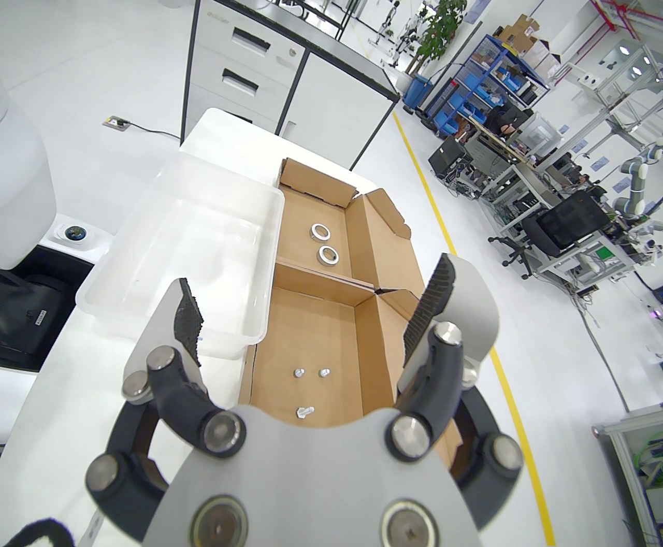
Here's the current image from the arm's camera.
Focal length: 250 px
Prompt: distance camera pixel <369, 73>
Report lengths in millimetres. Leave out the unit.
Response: 932

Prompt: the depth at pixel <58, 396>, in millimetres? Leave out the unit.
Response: 257

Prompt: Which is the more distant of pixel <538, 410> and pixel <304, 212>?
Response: pixel <538, 410>

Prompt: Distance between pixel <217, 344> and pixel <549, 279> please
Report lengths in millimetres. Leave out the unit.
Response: 4450

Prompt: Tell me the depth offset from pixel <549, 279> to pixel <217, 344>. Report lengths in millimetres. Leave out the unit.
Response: -2955

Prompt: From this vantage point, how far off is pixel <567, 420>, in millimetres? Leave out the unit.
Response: 1782

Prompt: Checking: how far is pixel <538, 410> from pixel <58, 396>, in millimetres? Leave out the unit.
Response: 2594

